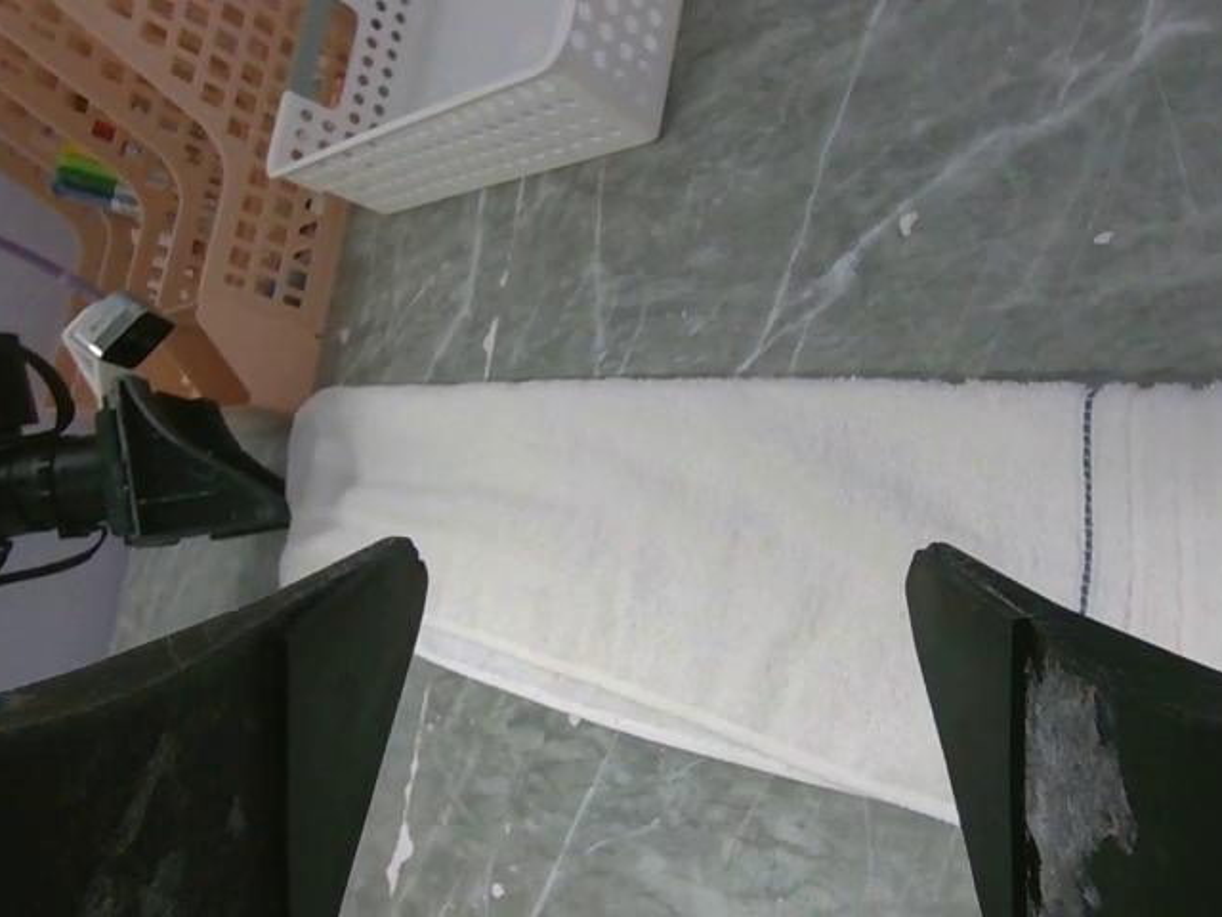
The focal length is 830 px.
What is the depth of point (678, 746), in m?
0.349
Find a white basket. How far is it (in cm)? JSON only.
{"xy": [499, 90], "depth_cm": 40.0}
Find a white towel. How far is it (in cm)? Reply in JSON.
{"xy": [667, 530], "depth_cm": 37.7}
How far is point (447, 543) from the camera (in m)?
0.472
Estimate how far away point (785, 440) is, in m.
0.343
